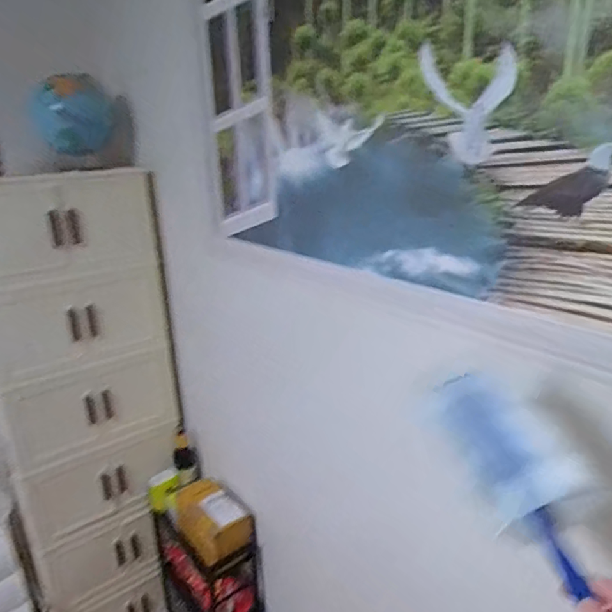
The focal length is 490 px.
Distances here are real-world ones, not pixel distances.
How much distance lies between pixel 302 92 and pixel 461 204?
0.348 meters

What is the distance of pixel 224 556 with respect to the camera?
3.977 ft

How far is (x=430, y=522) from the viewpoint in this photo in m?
1.307

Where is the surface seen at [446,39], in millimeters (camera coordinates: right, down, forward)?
(163, -309, 575)

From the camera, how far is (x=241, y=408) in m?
1.490

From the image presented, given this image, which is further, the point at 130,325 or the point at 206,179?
the point at 130,325

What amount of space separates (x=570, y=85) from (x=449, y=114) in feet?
0.457

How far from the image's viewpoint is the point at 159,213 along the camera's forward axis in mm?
1315

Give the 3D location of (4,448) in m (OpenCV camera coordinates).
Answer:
(-0.795, 0.376, 1.302)

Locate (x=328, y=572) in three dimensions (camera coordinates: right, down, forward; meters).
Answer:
(0.062, 0.724, 1.341)

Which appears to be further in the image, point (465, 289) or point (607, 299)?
point (465, 289)

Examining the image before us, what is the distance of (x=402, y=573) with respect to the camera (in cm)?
128.4

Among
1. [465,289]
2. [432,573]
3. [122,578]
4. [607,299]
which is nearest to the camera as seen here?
[607,299]

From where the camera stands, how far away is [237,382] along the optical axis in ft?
4.864

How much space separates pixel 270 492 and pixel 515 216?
1.148 m

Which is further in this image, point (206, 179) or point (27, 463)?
point (27, 463)

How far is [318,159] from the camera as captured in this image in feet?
2.615

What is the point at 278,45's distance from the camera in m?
0.810

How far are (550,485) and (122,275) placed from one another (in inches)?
43.62

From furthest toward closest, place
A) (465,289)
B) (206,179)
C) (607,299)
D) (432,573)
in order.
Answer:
1. (432,573)
2. (206,179)
3. (465,289)
4. (607,299)

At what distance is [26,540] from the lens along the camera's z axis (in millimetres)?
1316

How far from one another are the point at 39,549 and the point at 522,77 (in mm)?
1533

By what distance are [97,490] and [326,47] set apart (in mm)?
1251
